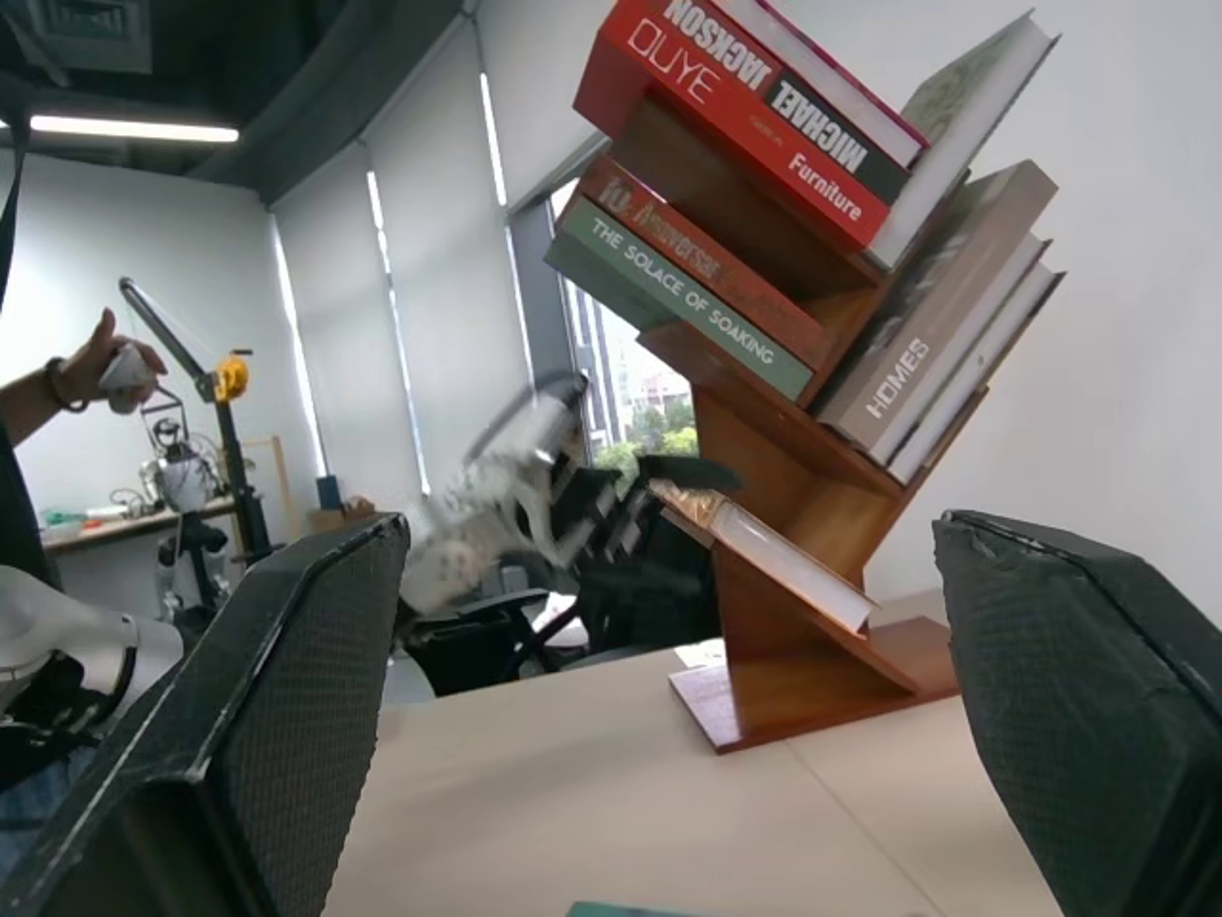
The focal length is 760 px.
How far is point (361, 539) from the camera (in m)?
0.088
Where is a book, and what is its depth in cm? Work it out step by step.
Location: (930, 300)
Opposite edges: (841, 432), (1029, 162)
Size in the image = √((1029 - 841)² + (432 - 162)²) = 329 px
True size ≈ 22.8 cm
Depth = focal length · true size / size in the image = 760 · 22.8 / 329 = 52.7 cm
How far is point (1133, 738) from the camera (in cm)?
6.3
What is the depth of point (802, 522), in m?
0.692
